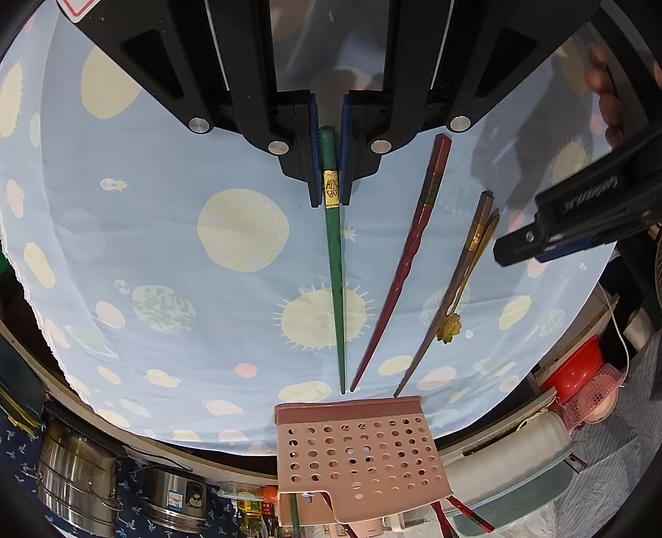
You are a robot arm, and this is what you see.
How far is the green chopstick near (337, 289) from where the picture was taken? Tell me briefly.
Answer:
About 16.0 cm.
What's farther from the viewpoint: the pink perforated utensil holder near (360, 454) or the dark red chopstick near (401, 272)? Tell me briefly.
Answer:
The more distant is the pink perforated utensil holder.
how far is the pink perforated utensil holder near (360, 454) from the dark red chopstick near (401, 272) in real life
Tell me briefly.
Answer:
Approximately 20.0 cm.
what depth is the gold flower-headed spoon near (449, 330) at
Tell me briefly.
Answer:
Maybe 19.5 cm.
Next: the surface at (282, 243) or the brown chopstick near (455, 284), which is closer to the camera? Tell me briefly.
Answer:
the surface at (282, 243)
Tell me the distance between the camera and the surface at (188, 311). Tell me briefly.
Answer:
It's about 15.8 cm away.
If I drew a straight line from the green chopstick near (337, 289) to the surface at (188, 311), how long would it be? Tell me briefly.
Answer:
roughly 10.5 cm
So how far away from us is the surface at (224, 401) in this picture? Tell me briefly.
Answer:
I'd say 22.8 cm.
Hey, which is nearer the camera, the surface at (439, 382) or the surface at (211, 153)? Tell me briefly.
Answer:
Should be the surface at (211, 153).
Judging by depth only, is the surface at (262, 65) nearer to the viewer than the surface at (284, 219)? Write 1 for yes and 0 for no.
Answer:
1
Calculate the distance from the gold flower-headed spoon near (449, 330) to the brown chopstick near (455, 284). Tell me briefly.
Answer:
Close to 4.7 cm.
